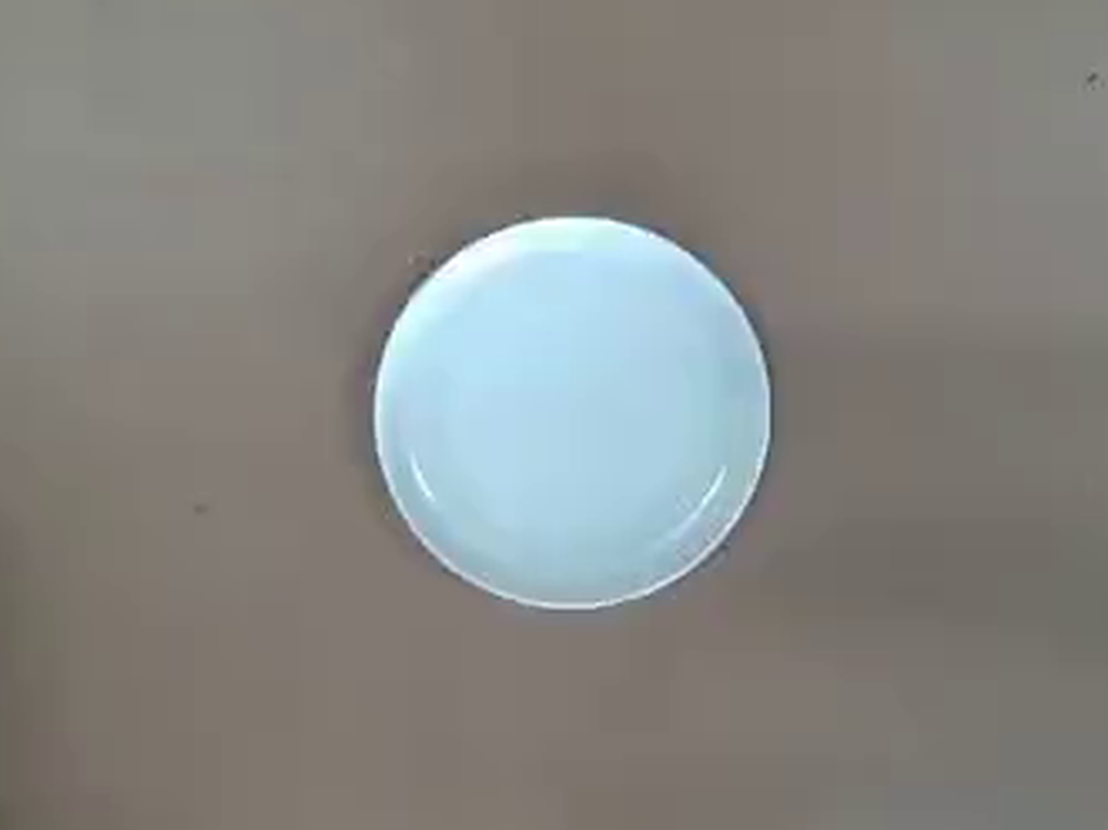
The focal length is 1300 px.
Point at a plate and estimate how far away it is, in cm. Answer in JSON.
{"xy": [570, 383], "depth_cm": 61.2}
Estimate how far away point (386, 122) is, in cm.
59.8
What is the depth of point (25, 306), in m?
0.614
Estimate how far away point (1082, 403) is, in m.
0.625
